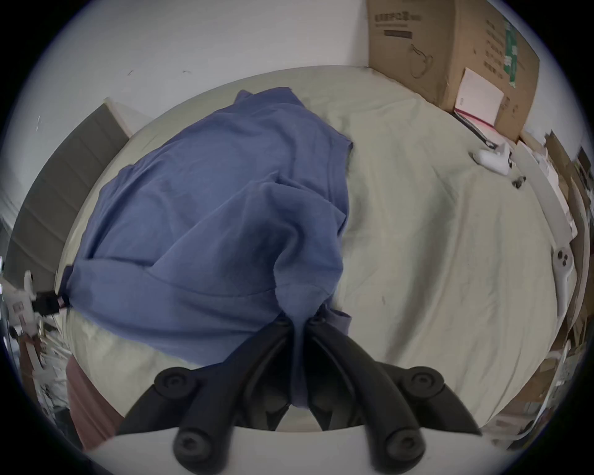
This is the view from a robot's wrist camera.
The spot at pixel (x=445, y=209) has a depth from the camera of 0.136 m.
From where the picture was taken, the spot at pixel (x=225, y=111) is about 0.254 m away.
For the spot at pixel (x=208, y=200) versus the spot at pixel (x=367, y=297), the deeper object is the spot at pixel (x=208, y=200).
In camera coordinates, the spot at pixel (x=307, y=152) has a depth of 0.183 m.
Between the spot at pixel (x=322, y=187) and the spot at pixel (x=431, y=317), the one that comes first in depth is the spot at pixel (x=431, y=317).
